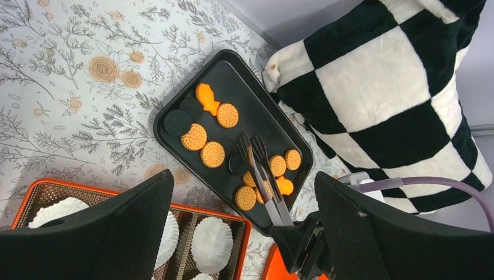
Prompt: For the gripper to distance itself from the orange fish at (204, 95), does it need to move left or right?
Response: Right

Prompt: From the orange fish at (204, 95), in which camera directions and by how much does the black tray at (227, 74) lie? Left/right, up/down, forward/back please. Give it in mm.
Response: Right: 37 mm, up: 53 mm and forward: 51 mm

